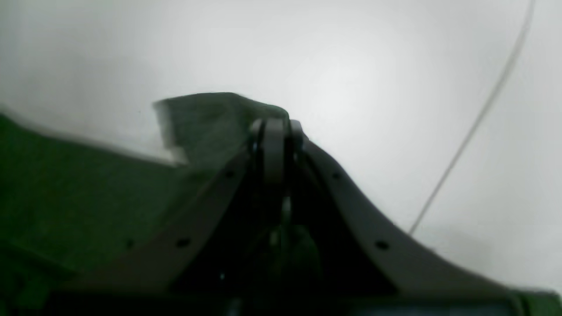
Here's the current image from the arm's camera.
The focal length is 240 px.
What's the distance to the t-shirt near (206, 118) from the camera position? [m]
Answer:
approximately 0.129m
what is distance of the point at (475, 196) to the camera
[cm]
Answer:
approximately 12.8cm
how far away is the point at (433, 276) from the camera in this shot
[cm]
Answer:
approximately 4.8cm
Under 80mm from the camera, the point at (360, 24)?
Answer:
nope
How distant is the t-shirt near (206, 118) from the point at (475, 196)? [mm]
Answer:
approximately 150mm
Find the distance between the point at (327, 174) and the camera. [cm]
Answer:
approximately 8.2cm
